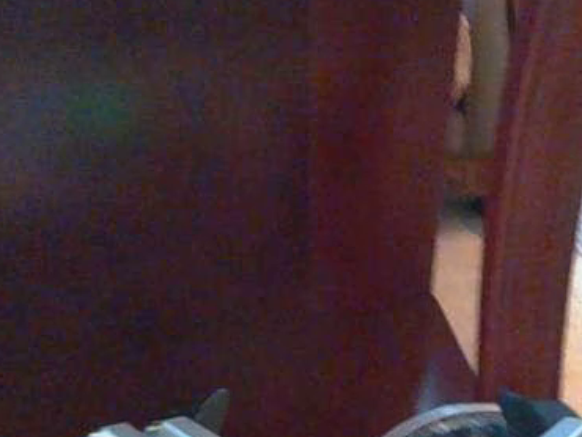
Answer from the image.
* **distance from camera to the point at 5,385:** 771 mm
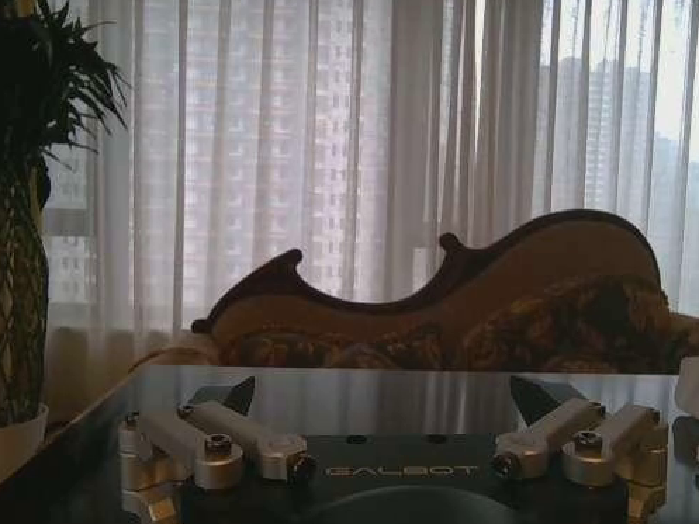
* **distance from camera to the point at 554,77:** 2580 mm
